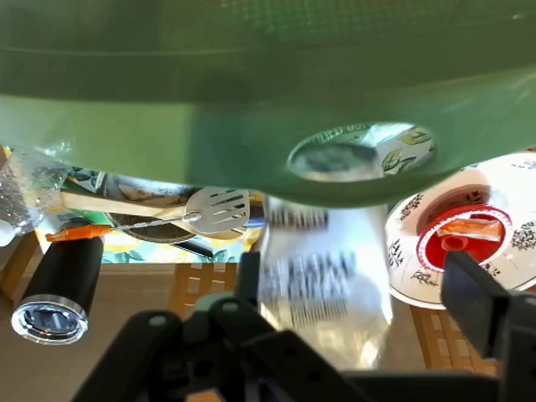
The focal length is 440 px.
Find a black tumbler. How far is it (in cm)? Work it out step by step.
Position in the image: (67, 278)
Opposite edges: (45, 344), (66, 241)
Apparent size = sqrt((66 - 45)^2 + (344 - 241)^2) = 105 px
True size ≈ 14.6 cm
Depth = focal length * true size / apparent size = 440 * 14.6 / 105 = 61.2 cm
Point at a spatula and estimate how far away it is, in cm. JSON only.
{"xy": [217, 210], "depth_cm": 60.5}
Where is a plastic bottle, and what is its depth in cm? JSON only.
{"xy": [27, 187], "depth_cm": 50.4}
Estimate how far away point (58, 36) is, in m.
0.142
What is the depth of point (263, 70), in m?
0.123
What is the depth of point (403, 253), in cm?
75.4
